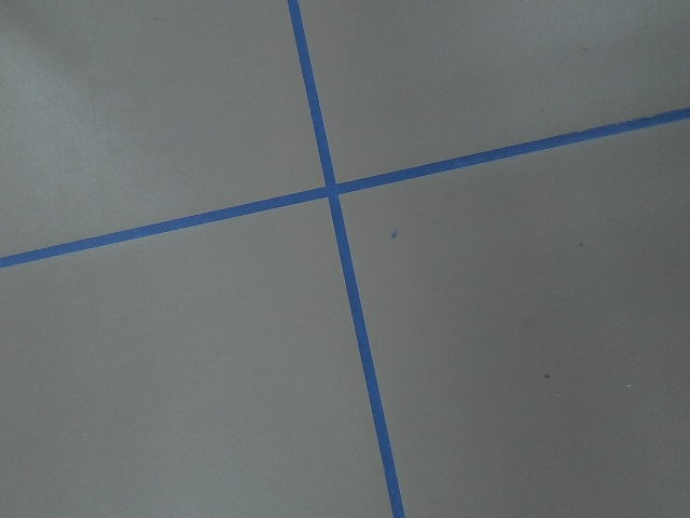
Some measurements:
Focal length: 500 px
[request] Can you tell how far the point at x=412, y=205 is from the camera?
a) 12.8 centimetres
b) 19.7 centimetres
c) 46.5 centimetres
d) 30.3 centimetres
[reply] c
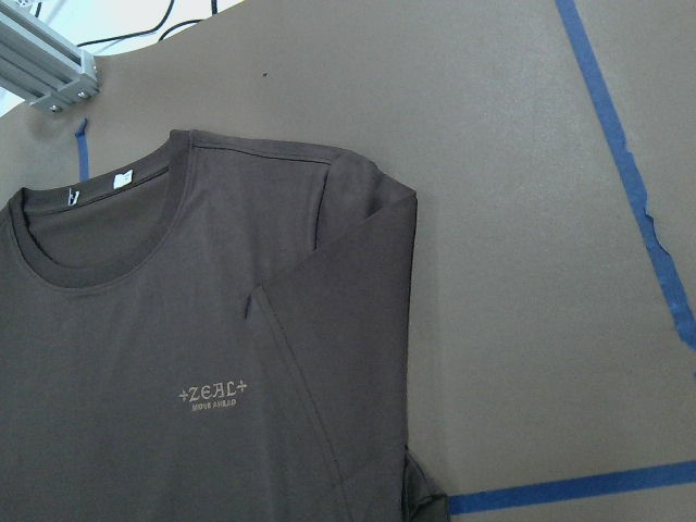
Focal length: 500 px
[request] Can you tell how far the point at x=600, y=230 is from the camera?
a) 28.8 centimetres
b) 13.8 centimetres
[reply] a
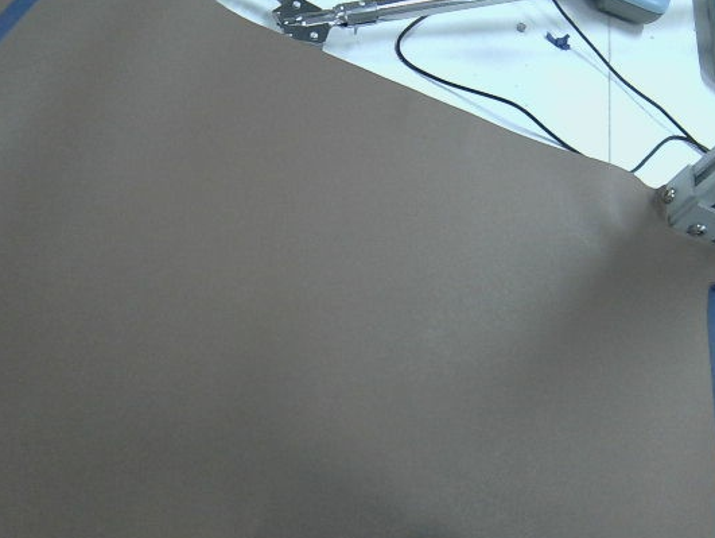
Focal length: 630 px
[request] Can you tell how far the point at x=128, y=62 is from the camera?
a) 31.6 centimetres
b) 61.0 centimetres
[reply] a
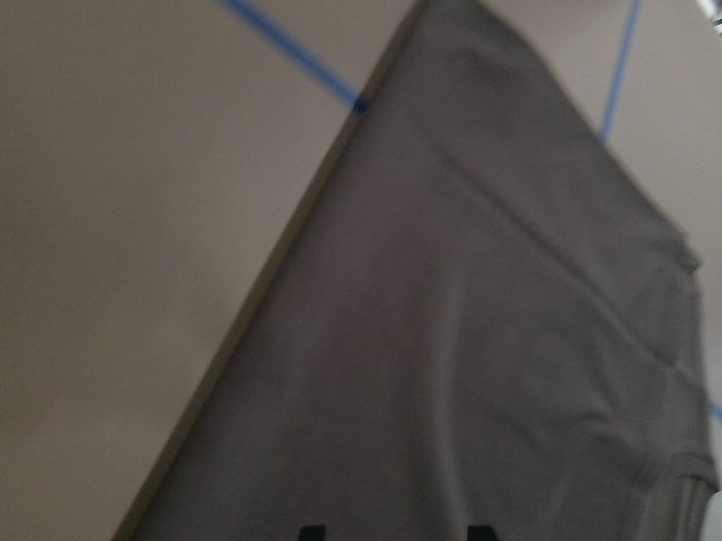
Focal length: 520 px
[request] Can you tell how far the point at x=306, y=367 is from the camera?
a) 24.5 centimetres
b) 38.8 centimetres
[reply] a
